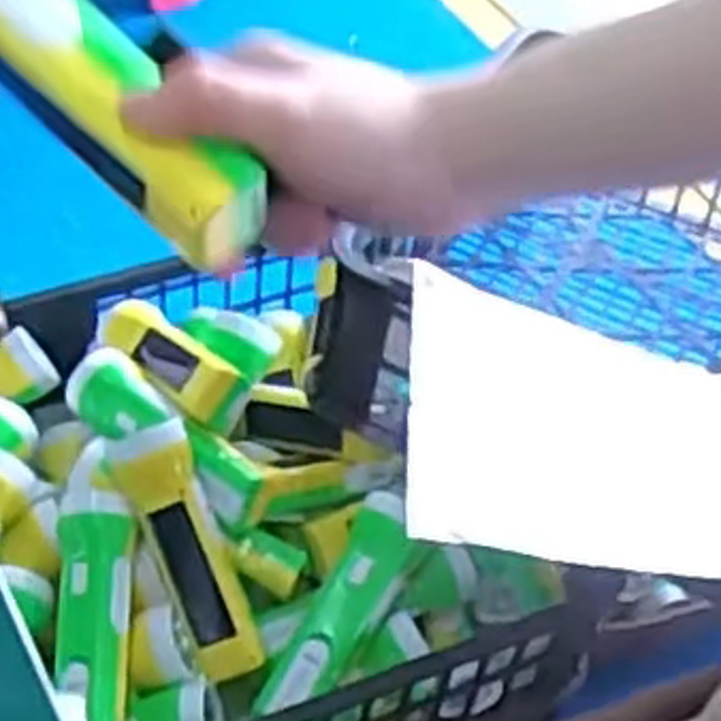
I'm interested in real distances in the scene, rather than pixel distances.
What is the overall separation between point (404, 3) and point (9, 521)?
3.827ft

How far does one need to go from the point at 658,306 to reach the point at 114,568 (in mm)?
467

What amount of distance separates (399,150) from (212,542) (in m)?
0.470

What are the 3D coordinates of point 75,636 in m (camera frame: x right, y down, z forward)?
(-0.174, 0.169, 0.799)

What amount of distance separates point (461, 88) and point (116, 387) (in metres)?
0.537

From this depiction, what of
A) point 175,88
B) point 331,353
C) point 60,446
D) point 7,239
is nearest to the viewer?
point 175,88

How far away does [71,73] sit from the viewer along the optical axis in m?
0.417

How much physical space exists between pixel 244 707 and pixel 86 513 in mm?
160

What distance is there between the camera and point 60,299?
38.29 inches

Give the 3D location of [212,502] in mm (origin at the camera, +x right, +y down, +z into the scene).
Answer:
(-97, 92, 854)

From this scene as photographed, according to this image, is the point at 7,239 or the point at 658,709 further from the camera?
the point at 7,239

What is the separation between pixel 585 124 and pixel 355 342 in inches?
17.87

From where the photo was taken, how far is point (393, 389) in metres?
0.871

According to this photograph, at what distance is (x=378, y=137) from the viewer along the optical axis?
41.9cm

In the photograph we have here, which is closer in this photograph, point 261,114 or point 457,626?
point 261,114

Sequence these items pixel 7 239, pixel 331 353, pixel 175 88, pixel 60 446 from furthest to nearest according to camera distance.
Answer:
pixel 7 239, pixel 60 446, pixel 331 353, pixel 175 88

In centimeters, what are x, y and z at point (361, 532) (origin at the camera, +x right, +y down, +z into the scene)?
(0.0, 11.3, 86.7)

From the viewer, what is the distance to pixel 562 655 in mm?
914

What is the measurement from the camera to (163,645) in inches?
32.82

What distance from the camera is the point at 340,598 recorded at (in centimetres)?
86.1

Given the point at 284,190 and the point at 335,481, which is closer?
the point at 284,190

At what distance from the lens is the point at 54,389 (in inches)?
38.47

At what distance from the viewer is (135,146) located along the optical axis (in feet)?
1.354
